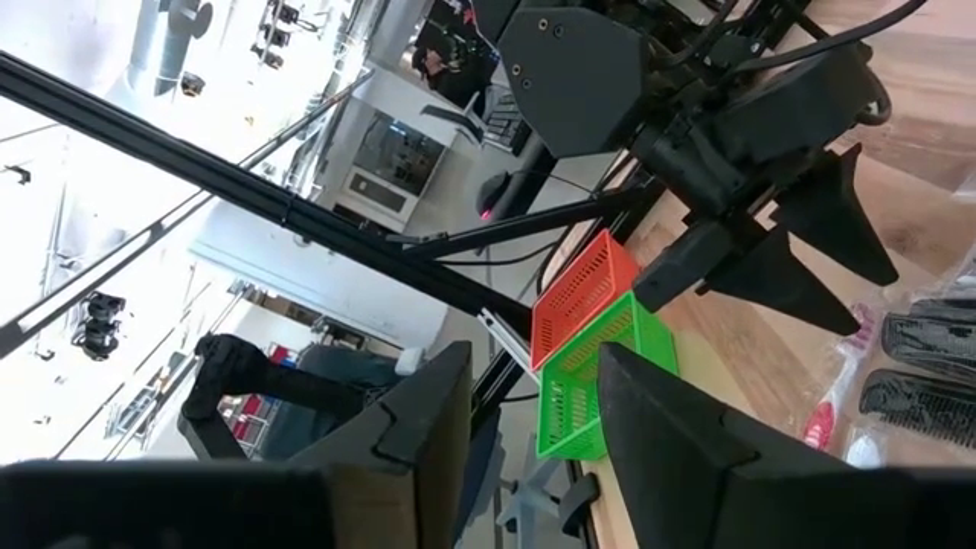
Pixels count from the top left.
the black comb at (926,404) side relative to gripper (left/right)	Right.
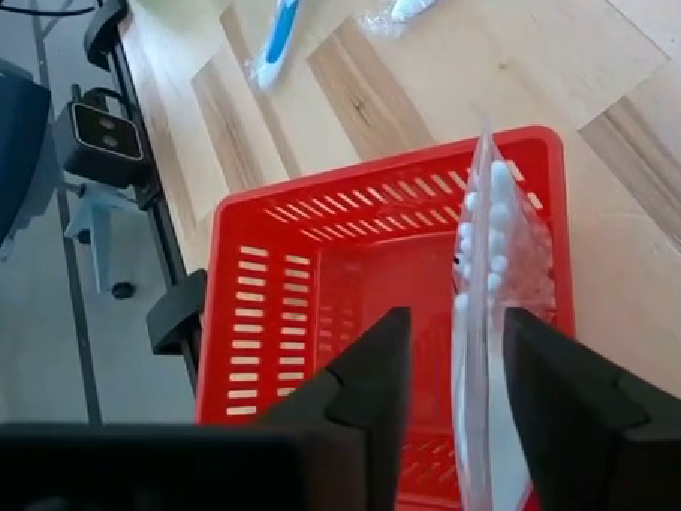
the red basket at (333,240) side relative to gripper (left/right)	Left.
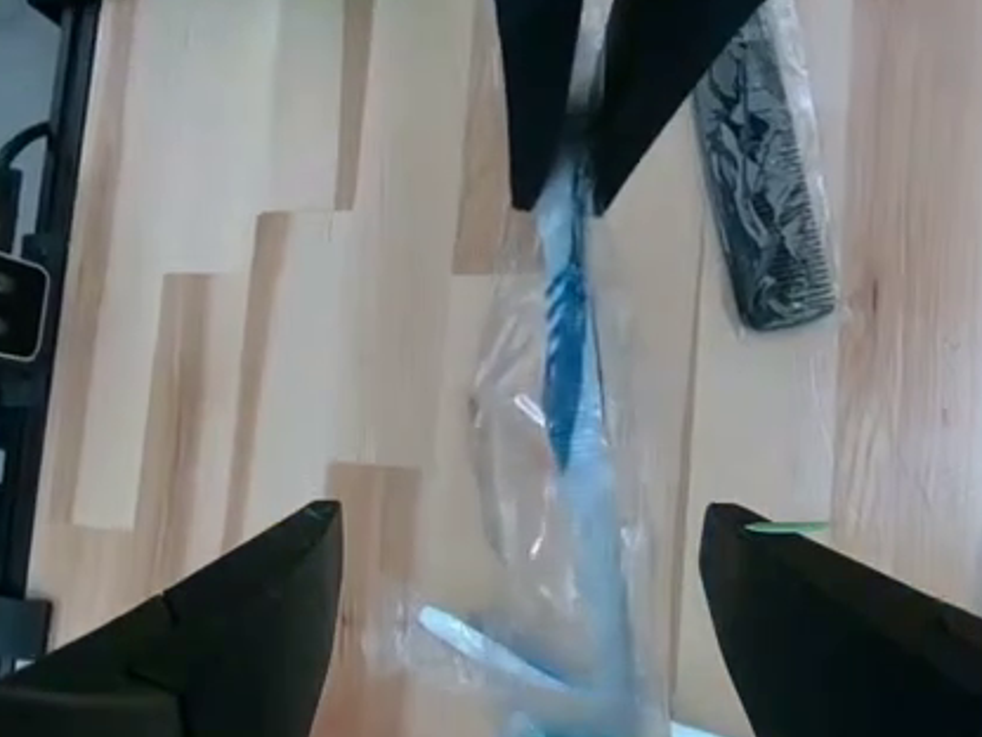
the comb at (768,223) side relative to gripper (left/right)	Right.
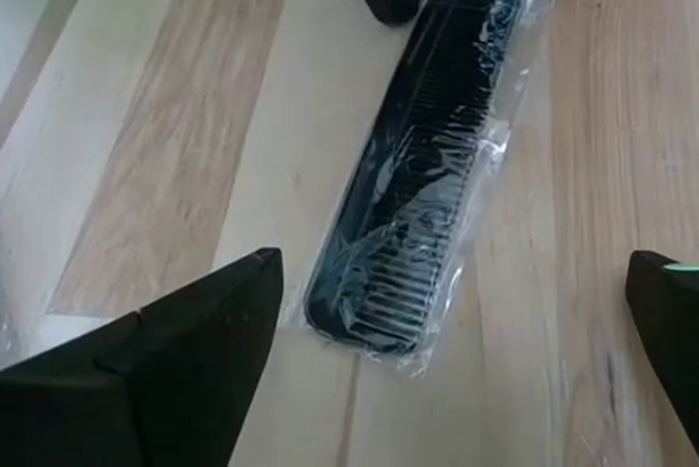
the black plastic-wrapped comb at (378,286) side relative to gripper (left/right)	Left.
